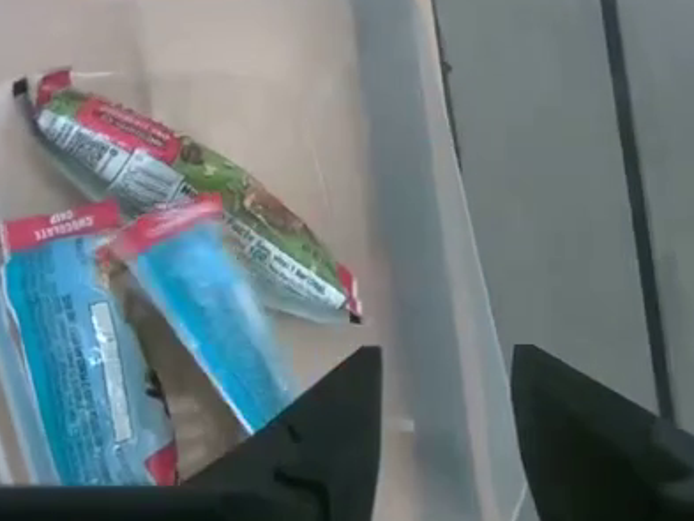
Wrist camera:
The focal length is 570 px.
**Question:** What depth does the camera see the point at (152, 22) at? I need it in feet.
**Answer:** 0.7 feet

**Question:** Of the point at (218, 437) and the point at (675, 151), which sits deeper in the scene?
**Answer:** the point at (675, 151)

**Question:** Range to the point at (472, 27)? I need it in feet.
**Answer:** 4.6 feet

**Question:** Checking: how far is the point at (218, 437) from the point at (504, 143)? I need it in feet.
**Answer:** 4.3 feet

**Question:** How far away from the viewer does the point at (488, 34) sit? I need it in feet.
**Answer:** 4.7 feet

**Question:** How far does the point at (504, 143) lie from the point of view of this shot? I need it in feet.
**Answer:** 4.6 feet

**Question:** Depth of the point at (196, 385) from the viewer? I need it in feet.
**Answer:** 0.7 feet

